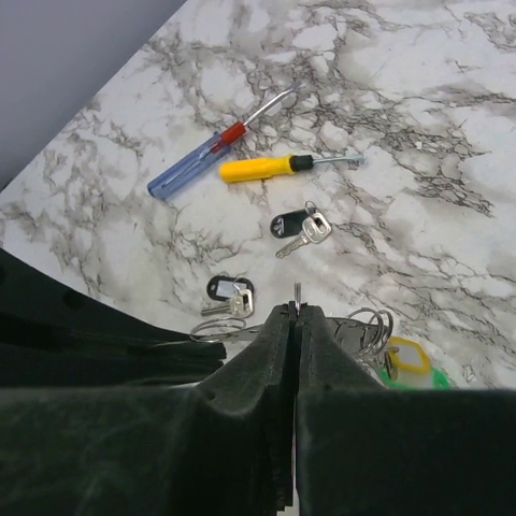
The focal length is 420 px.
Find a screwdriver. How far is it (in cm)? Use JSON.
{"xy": [198, 161], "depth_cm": 43.2}
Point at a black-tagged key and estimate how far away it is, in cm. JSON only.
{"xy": [221, 285], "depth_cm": 37.6}
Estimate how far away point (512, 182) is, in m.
0.316
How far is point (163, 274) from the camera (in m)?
0.409
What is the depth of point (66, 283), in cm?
45.9
